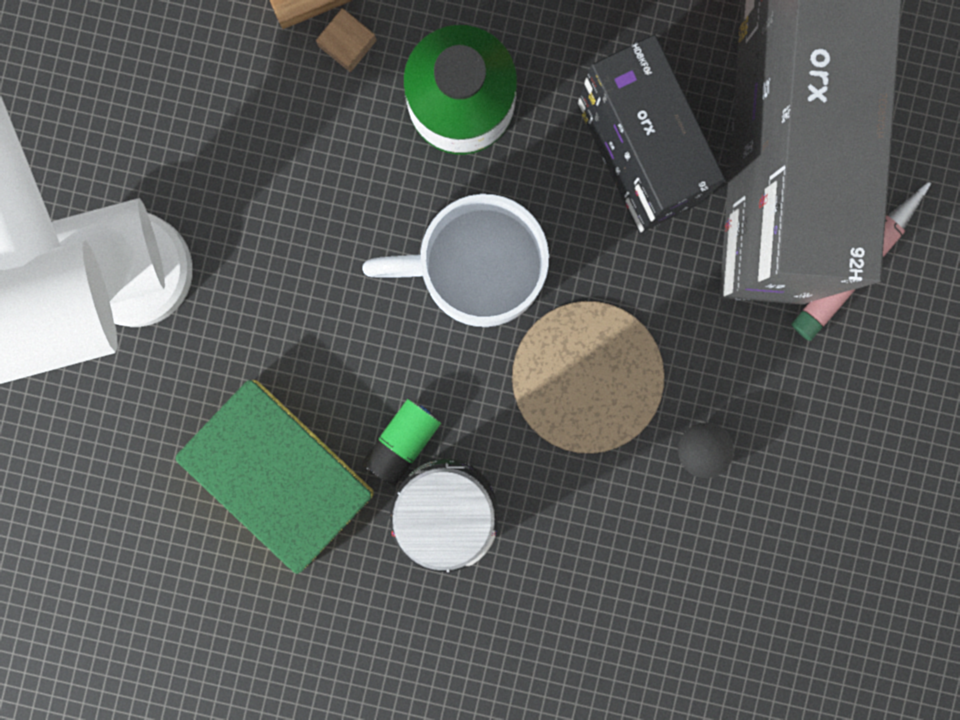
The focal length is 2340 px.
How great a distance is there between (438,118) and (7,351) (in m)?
0.39

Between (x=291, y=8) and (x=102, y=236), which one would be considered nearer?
(x=102, y=236)

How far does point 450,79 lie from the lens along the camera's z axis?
4.449 ft

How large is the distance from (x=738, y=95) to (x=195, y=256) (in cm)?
35.9

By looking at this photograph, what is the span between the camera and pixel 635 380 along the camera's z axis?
4.888 ft

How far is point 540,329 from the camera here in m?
1.49

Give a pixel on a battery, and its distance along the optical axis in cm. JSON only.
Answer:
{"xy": [401, 442], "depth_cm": 146.7}

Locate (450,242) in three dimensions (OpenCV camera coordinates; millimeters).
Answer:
(-19, -75, 1491)

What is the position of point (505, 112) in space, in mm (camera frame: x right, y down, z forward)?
(15, -148, 1398)

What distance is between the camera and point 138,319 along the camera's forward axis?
146.1 cm

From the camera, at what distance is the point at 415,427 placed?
57.78 inches

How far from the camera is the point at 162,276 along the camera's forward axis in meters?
1.37

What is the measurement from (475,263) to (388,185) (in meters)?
0.07

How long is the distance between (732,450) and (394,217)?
0.854 ft

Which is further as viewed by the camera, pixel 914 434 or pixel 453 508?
pixel 914 434

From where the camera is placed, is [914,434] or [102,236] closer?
[102,236]

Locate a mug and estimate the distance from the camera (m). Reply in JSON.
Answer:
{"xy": [477, 260], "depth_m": 1.491}

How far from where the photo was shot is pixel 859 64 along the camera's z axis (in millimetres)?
1204

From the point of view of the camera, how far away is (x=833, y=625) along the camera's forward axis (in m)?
1.49
